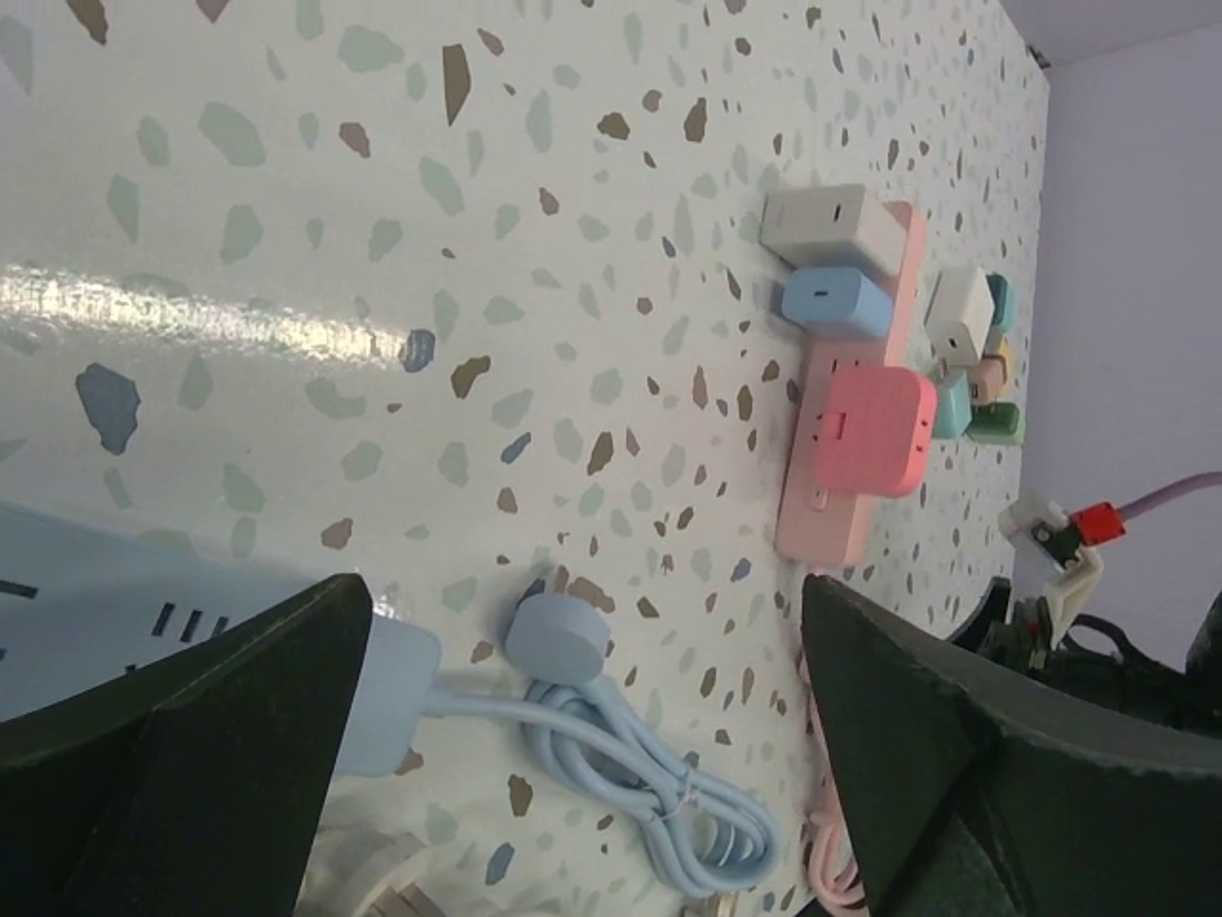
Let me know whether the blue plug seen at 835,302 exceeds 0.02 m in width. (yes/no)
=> yes
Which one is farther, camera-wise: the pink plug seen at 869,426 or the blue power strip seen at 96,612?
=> The pink plug sits farther back.
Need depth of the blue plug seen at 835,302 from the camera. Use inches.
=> Roughly 14.8 in from the viewpoint.
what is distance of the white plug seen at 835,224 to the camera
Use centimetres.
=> It's 35.9 cm away.
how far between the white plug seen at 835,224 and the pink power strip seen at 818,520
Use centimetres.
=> It's about 15.4 cm.
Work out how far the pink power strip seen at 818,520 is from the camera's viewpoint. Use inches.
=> 16.0 in, roughly.
